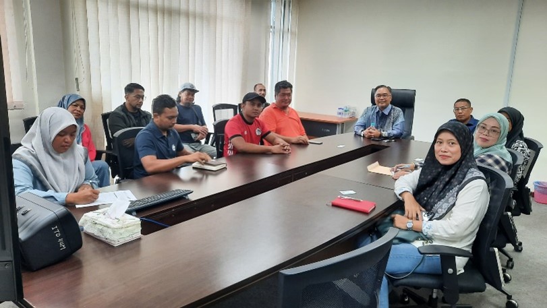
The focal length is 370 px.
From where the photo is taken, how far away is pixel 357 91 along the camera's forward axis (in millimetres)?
6016

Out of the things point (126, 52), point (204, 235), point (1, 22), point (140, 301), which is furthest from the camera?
point (126, 52)

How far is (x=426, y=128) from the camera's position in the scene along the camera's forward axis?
5.50 metres

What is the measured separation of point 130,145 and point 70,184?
796 millimetres

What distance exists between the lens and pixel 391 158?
3.20m

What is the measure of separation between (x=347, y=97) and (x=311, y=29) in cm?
133

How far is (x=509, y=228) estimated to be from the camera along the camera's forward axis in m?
2.33

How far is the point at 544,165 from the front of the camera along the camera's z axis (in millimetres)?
4738

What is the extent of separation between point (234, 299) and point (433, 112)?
431 cm

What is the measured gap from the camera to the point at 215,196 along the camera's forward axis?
201 cm

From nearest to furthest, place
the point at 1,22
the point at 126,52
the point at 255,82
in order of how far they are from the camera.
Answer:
the point at 1,22
the point at 126,52
the point at 255,82

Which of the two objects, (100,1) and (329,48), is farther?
(329,48)

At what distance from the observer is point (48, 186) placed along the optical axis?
183cm

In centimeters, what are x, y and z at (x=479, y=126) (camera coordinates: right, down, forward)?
(141, -19, 255)

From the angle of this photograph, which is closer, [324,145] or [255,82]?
[324,145]

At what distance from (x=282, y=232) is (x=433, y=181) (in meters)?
1.01

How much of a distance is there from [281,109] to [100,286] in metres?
3.02

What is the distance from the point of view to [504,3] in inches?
186

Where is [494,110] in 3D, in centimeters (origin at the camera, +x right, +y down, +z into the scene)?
(288, -56, 486)

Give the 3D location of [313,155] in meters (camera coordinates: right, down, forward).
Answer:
(0.34, 0.01, 3.17)

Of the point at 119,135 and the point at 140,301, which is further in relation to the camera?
the point at 119,135

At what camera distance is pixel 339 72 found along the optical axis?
6145mm

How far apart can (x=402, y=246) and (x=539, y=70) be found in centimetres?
418
